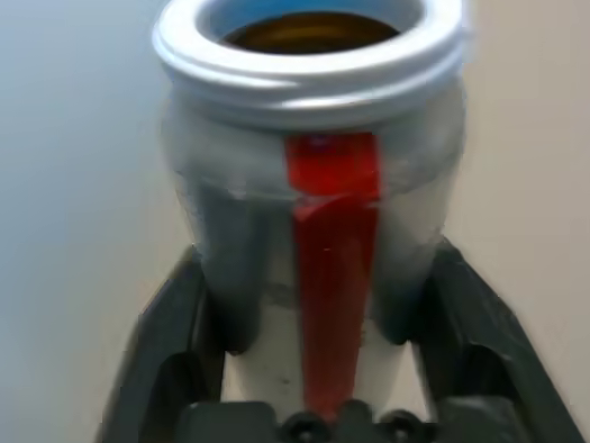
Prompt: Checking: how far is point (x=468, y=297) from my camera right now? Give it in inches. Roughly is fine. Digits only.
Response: 3

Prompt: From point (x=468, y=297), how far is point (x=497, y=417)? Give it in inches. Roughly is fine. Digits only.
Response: 1

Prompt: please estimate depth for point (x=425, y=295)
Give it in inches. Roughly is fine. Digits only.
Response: 4

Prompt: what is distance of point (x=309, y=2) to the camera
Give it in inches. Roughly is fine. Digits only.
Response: 3

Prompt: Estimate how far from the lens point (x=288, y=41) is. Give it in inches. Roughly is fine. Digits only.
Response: 3

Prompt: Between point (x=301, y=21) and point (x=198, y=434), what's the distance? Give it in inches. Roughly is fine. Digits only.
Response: 3

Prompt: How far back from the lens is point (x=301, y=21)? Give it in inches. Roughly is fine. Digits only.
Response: 3

